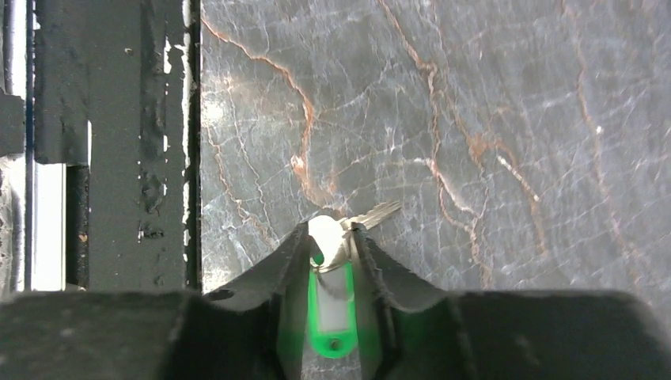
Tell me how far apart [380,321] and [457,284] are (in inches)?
4.67

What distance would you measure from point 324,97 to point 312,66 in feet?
0.052

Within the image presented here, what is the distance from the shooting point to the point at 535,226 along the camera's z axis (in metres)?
0.180

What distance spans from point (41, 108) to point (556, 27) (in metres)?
0.253

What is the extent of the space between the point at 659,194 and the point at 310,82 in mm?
209

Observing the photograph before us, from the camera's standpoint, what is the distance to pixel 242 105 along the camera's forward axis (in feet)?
0.506

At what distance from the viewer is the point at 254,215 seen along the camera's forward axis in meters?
0.154

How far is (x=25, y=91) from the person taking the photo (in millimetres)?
136

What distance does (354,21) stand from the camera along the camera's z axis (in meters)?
0.165

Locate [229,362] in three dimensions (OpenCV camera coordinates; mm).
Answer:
(-16, 25, 50)

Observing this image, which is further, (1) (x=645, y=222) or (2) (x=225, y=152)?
(1) (x=645, y=222)

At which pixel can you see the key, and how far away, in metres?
[331,309], 0.159 metres

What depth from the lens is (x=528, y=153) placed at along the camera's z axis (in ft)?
0.594

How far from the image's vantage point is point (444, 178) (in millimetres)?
172

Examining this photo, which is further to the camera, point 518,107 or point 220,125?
point 518,107

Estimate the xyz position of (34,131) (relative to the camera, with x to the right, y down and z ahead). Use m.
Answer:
(-0.121, -0.024, 0.137)

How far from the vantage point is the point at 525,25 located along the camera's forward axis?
18.3 cm
